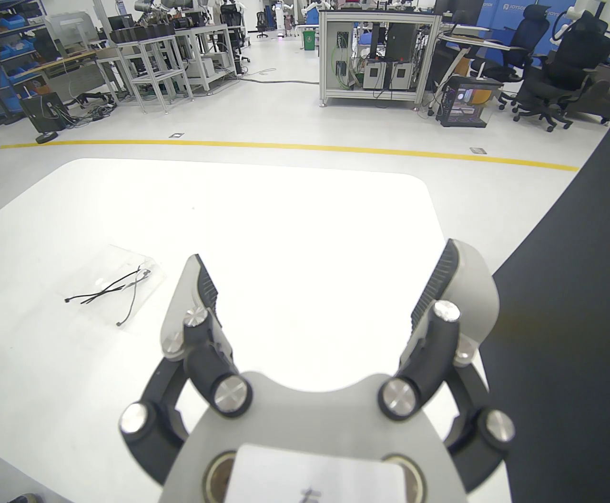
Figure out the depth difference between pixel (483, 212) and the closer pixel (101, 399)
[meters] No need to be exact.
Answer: 1.3m
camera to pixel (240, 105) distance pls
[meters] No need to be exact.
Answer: 3.0m
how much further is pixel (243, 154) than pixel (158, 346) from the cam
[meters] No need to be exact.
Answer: 1.8m
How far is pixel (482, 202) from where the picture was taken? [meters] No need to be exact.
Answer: 1.6m
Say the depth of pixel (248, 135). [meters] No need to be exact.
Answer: 2.4m
